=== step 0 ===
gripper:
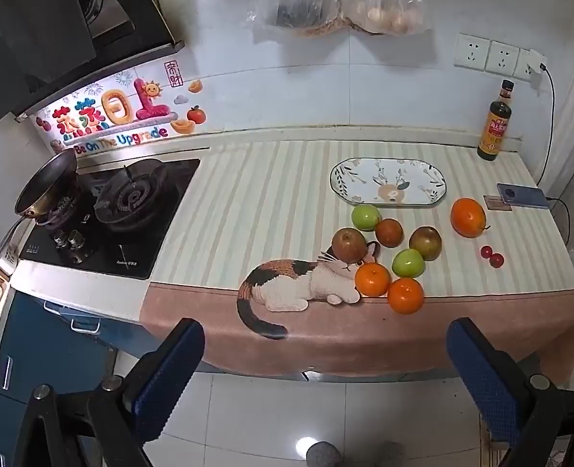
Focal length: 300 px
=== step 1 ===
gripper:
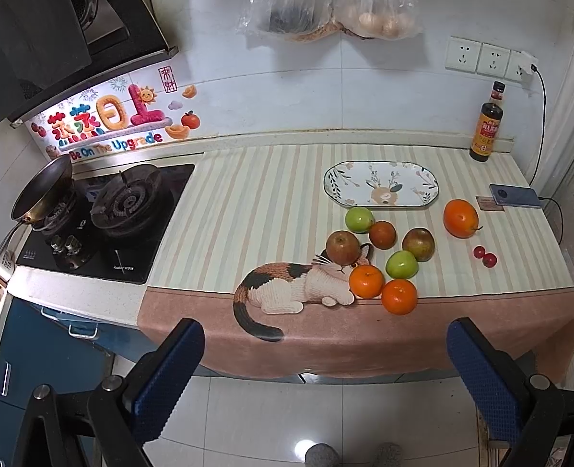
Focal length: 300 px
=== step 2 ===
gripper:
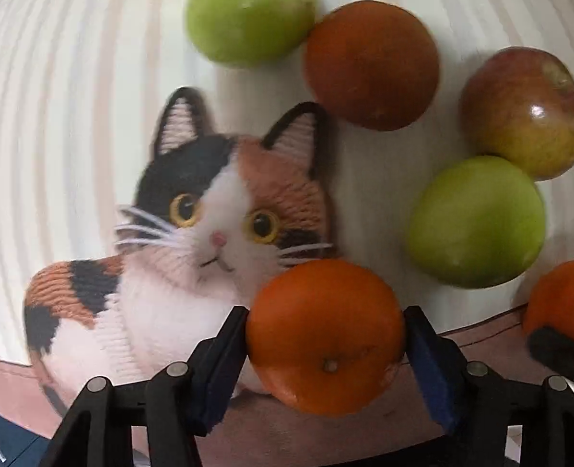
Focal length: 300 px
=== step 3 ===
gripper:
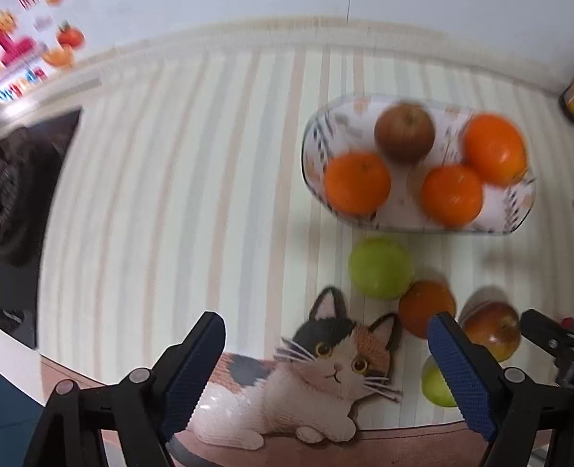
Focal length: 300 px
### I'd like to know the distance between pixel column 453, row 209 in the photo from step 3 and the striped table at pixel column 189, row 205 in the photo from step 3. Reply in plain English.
Going straight from pixel column 453, row 209 in the photo from step 3 to the striped table at pixel column 189, row 205 in the photo from step 3 covers 27.7 cm.

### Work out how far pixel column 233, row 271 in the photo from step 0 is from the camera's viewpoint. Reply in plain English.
The photo places pixel column 233, row 271 in the photo from step 0 at a depth of 59.3 cm.

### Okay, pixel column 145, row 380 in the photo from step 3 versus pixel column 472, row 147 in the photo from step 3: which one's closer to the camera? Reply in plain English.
Between pixel column 145, row 380 in the photo from step 3 and pixel column 472, row 147 in the photo from step 3, the one closer to the camera is pixel column 145, row 380 in the photo from step 3.

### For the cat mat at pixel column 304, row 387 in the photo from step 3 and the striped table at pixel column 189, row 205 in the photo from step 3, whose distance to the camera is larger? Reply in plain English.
When the cat mat at pixel column 304, row 387 in the photo from step 3 and the striped table at pixel column 189, row 205 in the photo from step 3 are compared by camera distance, the farther is the striped table.

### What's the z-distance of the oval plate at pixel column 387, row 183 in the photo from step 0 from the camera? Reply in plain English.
The oval plate at pixel column 387, row 183 in the photo from step 0 has a depth from the camera of 66.9 cm.

